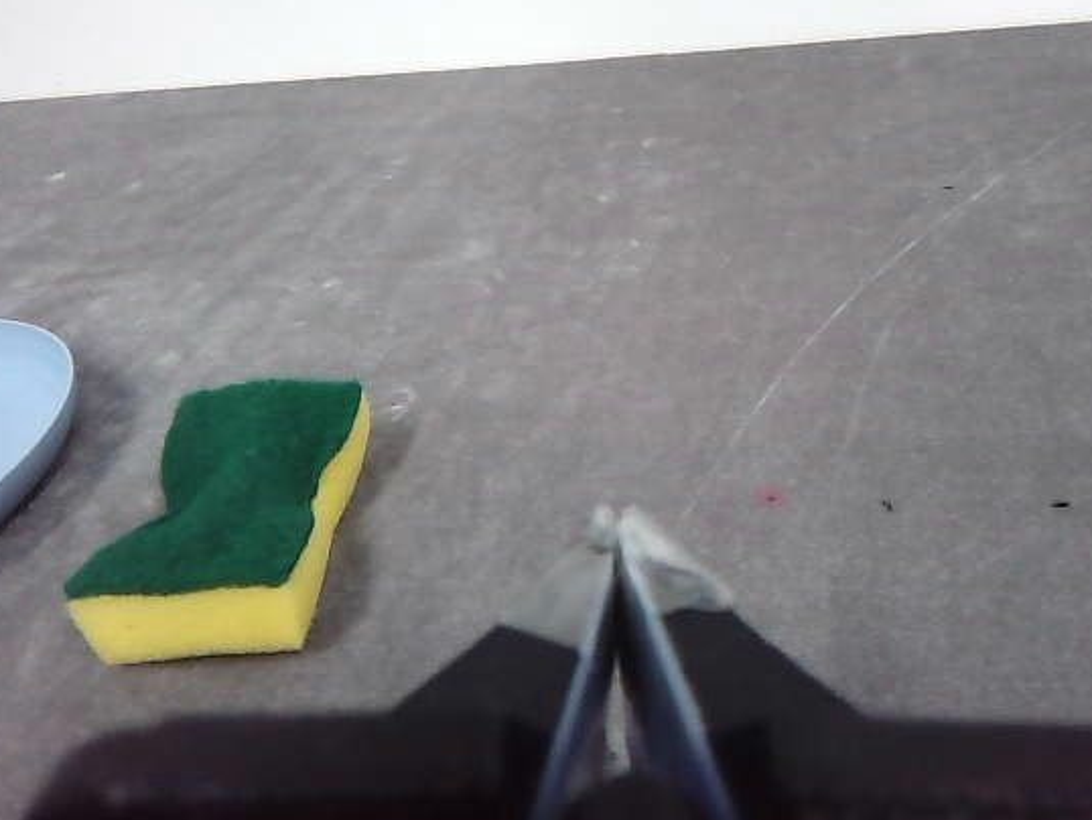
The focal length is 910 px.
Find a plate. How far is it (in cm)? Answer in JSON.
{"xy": [15, 370], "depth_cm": 40.3}
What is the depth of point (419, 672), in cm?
26.6
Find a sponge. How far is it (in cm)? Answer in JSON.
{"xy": [222, 577], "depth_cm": 26.1}
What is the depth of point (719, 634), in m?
0.095
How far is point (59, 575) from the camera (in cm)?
31.5
